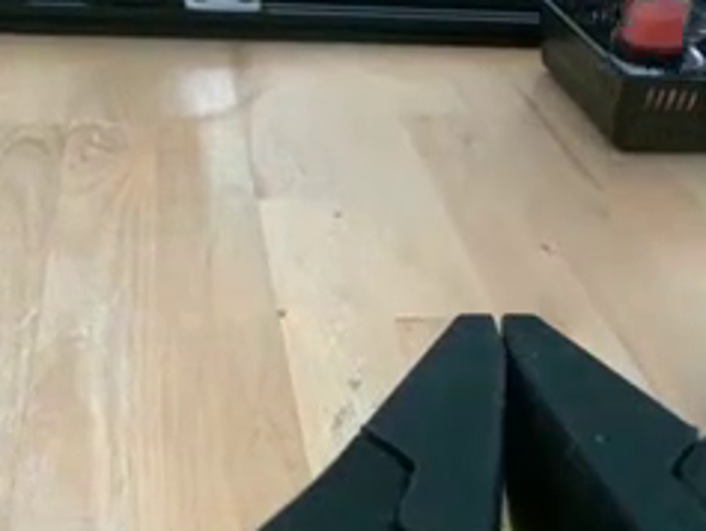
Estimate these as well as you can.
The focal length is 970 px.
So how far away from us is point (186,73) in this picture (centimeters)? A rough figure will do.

59

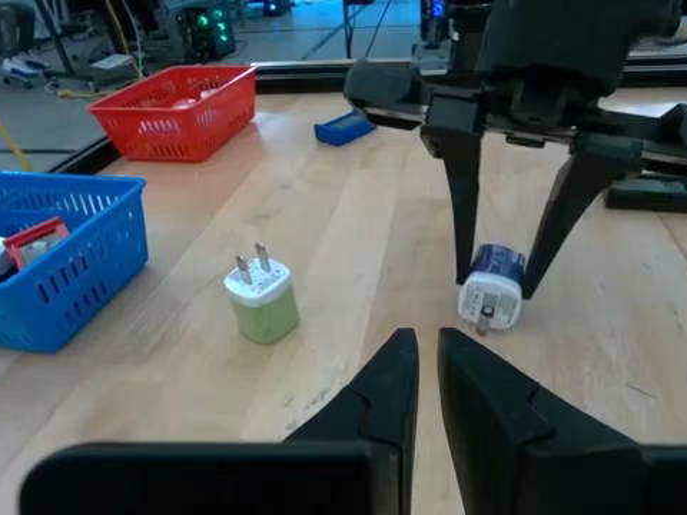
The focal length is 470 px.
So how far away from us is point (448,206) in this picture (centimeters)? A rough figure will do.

35

